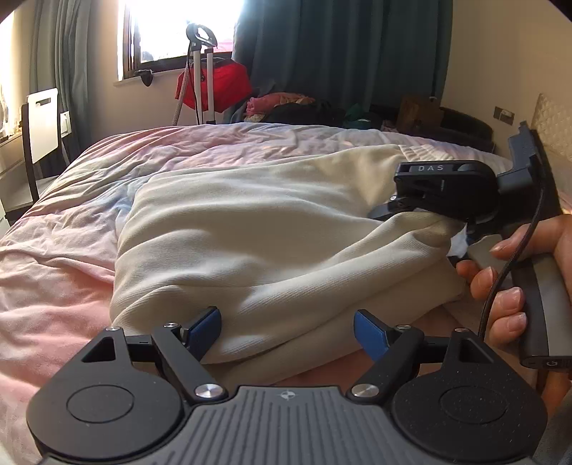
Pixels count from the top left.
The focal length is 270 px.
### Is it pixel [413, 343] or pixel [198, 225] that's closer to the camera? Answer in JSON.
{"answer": "pixel [413, 343]"}

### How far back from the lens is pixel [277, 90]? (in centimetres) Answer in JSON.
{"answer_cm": 144.3}

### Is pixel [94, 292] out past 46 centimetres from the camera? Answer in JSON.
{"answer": false}

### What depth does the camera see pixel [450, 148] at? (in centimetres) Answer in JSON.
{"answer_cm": 73.2}

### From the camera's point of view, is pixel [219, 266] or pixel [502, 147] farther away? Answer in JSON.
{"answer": "pixel [502, 147]"}

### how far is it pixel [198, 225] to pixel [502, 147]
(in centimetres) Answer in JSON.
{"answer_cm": 181.1}

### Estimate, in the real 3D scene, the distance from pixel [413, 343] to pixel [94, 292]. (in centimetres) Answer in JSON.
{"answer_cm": 27.0}

